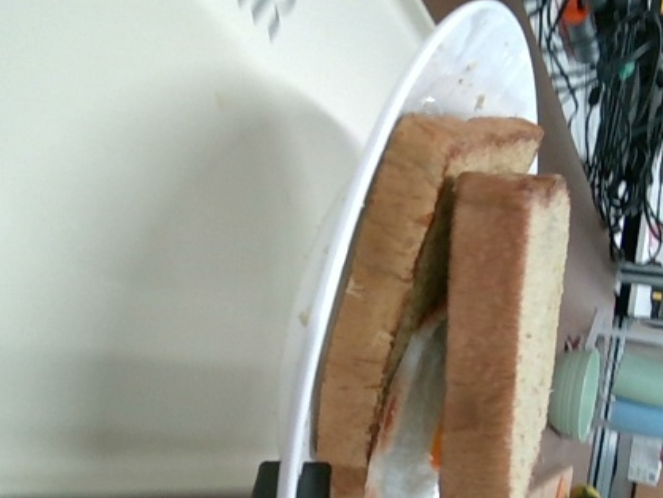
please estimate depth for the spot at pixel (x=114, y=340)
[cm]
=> Close to 20.1 centimeters.
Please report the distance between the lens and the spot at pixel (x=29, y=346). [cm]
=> Depth: 17.6 centimeters.
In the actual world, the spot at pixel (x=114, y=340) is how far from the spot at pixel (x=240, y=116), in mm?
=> About 99 millimeters apart.
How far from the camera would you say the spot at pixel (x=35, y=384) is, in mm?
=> Roughly 178 millimeters from the viewpoint.
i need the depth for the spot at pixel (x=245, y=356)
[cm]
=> I'd estimate 26.0 centimeters.
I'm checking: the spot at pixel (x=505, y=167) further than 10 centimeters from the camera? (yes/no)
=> Yes.
